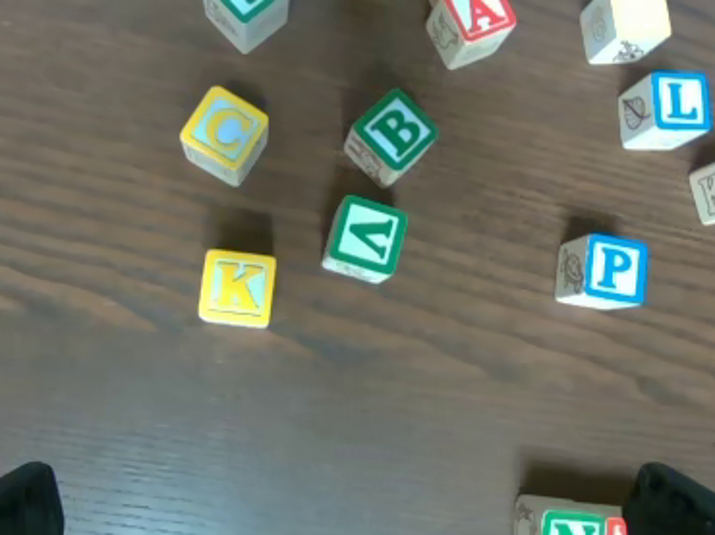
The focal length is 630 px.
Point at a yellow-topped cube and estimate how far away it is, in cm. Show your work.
Pixel: (238, 277)
Edge pixels: (233, 325), (241, 254)
Size in the image = sqrt((241 - 233)**2 + (325 - 254)**2) = 71 px
Actual size ~ 3.1 cm
Distance from the camera = focal length * actual size / size in the image = 630 * 3.1 / 71 = 27.5 cm
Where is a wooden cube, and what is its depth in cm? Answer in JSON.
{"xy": [625, 20], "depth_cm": 31.0}
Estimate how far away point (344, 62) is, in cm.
31.9
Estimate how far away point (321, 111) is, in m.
0.314
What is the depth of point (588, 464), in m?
0.311
